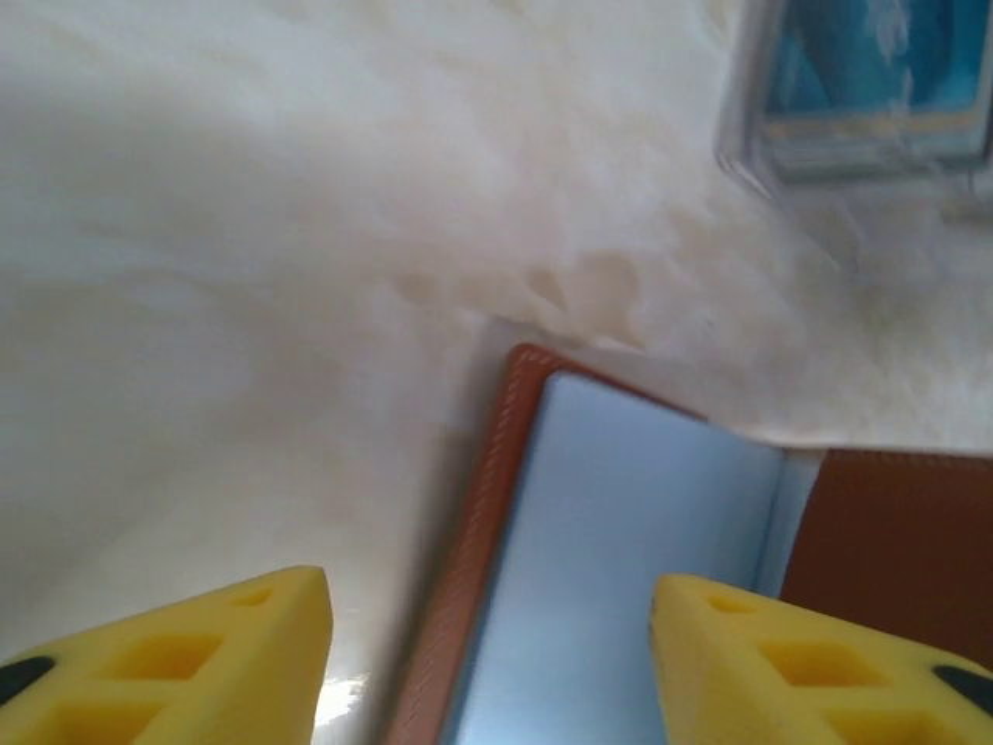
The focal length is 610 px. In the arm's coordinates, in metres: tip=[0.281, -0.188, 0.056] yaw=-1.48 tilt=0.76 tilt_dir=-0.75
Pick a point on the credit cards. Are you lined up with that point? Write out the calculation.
Credit cards: at (869, 93)
Where the gripper would land, going straight down: (367, 541)
Error right in the image ≈ 0.136 m
Error up in the image ≈ 0.120 m
Image right, in the arm's axes = (cos(yaw), sin(yaw)) = (cos(-1.48), sin(-1.48)) = (0.091, -0.996)
Image up, in the arm's axes = (-sin(yaw), cos(yaw)) = (0.996, 0.091)
Move = error right × image right + error up × image up = 0.136 × (0.091, -0.996) + 0.120 × (0.996, 0.091) = (0.132, -0.125) m
Goal = tip + move = (0.281, -0.188) + (0.132, -0.125) = (0.413, -0.313) m
Length of the move = √(0.132² + (-0.125)²) = 0.182 m
Lined up (within 0.02 m)? 0.182 ≥ 0.02, so no
